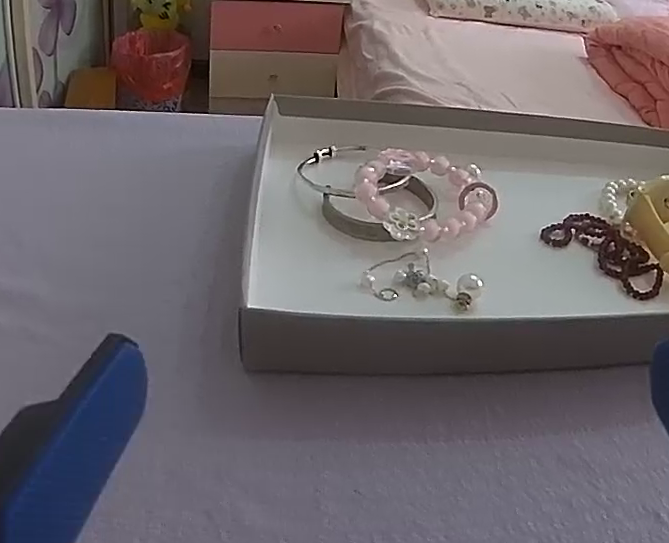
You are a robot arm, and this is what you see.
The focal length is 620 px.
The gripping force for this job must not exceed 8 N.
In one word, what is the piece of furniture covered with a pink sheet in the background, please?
Bed
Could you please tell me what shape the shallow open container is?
Rectangular
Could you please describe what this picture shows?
A shallow open box holding bracelets and other beaded jewellery sits on a pale purple surface between two blue gripper tips, with a pink bed and drawers in the background.
What distance is the lilac-covered table at (4, 237) from the camera at?
30.3 cm.
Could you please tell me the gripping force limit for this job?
8 N
whats closer to the camera the surface at (148, 128) or the surface at (362, 205)
The surface at (362, 205).
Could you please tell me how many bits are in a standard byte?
Eight bits
Who's closer to the camera, the surface at (132, 294) or the surface at (382, 240)?
The surface at (132, 294).
